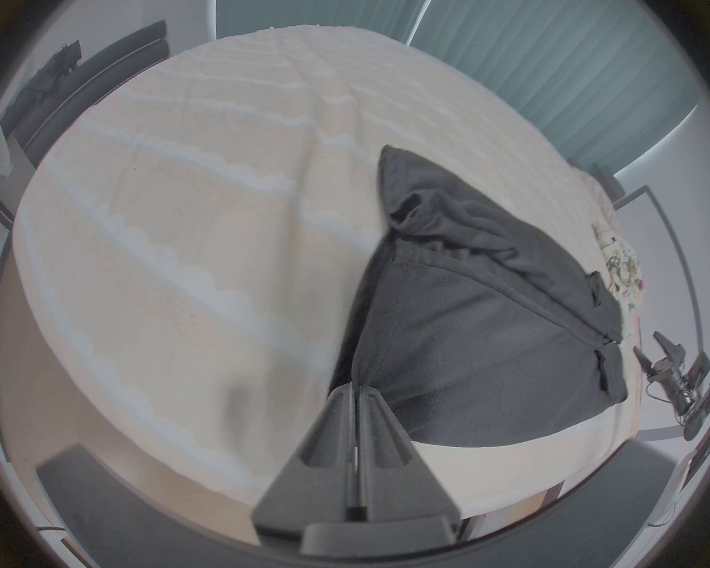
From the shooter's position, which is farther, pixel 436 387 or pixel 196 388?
pixel 436 387

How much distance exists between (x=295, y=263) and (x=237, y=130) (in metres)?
0.138

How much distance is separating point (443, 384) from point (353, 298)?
7.7 centimetres

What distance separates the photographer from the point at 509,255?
0.503 ft

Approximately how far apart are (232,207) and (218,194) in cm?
1.6

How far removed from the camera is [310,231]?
11.8 cm

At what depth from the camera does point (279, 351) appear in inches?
3.61

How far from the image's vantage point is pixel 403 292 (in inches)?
4.72

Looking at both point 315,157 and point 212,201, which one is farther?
point 315,157

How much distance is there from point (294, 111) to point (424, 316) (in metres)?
0.216

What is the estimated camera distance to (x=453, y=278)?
0.434 feet

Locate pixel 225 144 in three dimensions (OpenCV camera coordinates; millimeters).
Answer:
(-103, -112, 122)

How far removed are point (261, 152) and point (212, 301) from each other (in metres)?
0.115

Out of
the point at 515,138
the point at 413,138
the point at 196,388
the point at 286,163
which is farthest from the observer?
the point at 515,138

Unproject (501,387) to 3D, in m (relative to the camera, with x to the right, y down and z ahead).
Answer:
(0.112, 0.079, 0.120)

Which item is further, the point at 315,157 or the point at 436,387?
the point at 315,157

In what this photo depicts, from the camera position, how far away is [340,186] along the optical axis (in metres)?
0.135

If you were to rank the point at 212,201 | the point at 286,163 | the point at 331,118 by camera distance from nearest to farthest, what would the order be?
the point at 212,201 → the point at 286,163 → the point at 331,118

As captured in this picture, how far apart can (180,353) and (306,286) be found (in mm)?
76

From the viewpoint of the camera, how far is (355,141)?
0.155 meters

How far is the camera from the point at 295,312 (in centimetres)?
10.0

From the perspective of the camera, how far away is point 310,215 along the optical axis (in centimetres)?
12.1

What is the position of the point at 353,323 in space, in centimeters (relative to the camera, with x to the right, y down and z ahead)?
(-0.1, 2.1, 10.7)
